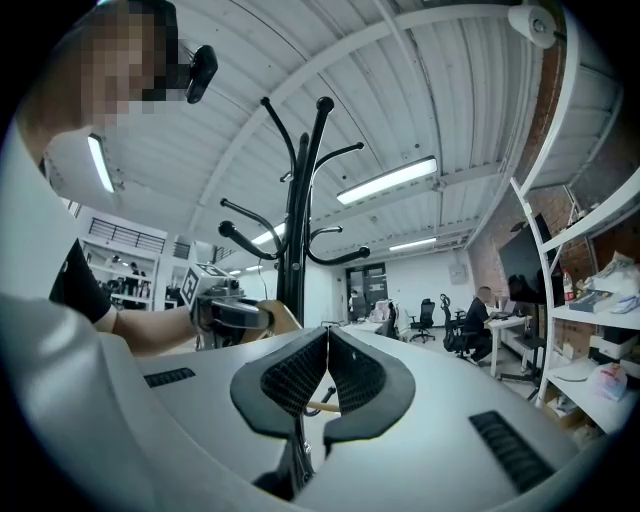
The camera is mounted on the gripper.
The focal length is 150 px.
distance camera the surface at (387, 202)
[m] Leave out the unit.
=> 2.27
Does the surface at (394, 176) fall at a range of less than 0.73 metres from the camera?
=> No.
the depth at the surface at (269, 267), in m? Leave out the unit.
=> 4.81
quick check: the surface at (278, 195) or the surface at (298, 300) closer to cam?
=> surface at (298, 300)
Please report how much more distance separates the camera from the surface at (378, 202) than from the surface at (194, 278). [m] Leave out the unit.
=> 2.18
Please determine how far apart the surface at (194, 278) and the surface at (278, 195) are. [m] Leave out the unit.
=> 2.45
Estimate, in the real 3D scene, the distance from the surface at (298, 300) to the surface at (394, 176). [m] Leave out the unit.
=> 1.70
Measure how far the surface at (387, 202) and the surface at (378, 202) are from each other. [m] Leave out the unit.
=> 0.16
